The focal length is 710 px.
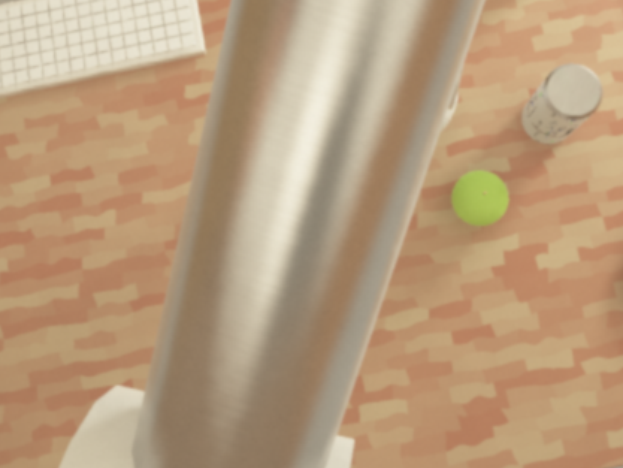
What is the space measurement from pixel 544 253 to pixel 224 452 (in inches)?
27.62

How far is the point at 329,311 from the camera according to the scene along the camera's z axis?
0.239 m

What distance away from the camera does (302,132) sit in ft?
0.690

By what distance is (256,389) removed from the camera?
0.249 m

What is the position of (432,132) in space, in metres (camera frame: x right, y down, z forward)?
(0.039, -0.033, 0.230)

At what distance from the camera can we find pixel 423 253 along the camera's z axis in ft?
2.939

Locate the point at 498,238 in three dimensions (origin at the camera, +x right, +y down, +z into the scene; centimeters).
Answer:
(23.3, 0.5, 89.1)

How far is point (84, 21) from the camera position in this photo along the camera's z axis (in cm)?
94.9

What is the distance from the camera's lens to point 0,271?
0.936 metres

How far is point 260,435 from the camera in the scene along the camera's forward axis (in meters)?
0.258

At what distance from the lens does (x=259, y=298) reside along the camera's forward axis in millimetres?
235

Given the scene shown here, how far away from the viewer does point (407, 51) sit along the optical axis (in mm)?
201

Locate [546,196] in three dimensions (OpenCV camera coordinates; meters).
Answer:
(0.295, -0.047, 0.892)
